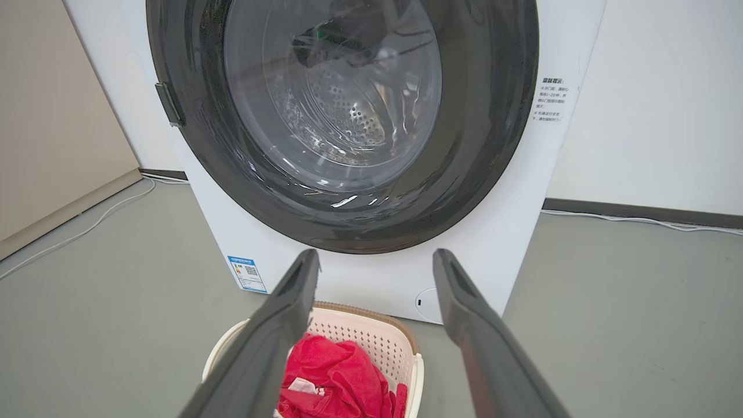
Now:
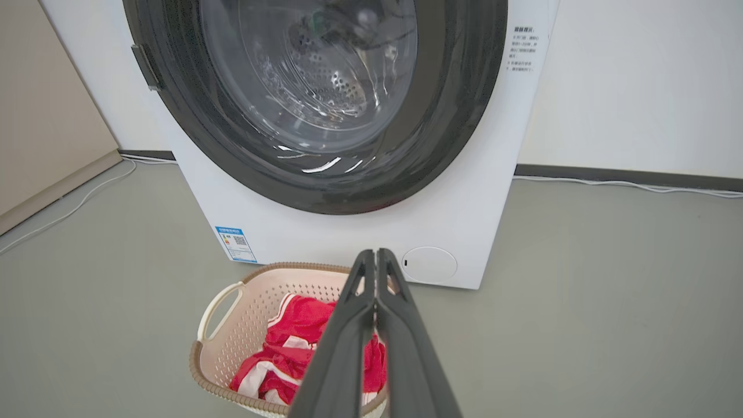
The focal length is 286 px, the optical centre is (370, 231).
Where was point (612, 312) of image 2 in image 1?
[639, 364]
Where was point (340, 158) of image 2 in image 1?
[356, 196]
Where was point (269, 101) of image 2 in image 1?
[291, 141]
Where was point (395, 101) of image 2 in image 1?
[416, 143]
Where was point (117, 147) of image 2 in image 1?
[138, 166]
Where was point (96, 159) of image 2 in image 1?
[117, 178]
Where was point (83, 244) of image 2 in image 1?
[97, 263]
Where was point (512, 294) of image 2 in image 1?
[531, 340]
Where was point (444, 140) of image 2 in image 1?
[465, 187]
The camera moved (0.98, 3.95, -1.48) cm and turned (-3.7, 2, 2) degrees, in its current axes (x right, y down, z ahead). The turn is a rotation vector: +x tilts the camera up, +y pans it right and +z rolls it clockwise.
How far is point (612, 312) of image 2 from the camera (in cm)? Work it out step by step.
Same point in image 1: (639, 364)
Lens distortion: too large to triangulate
Depth by eye ≈ 61.9 cm
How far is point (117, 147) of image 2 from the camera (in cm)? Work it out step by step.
Same point in image 1: (138, 166)
Lens distortion: small
With the camera's turn undone = (138, 166) rotated by (3.7, -2, -2) degrees = (114, 153)
Shift in y = 153 − 147 = 6 px, too small to triangulate
Depth by eye ≈ 143.3 cm
